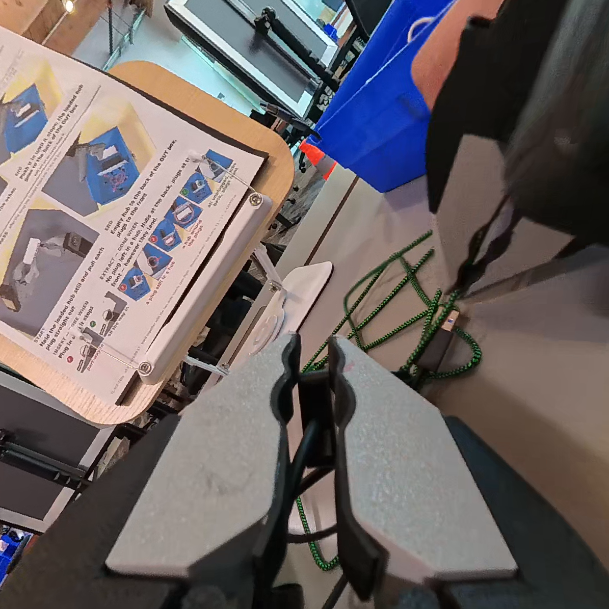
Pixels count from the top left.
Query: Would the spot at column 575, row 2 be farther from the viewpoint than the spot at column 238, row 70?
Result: No
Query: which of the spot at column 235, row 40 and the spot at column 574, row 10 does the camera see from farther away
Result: spot at column 235, row 40
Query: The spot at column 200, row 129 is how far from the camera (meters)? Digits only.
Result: 0.461
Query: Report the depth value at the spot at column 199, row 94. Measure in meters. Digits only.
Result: 0.475
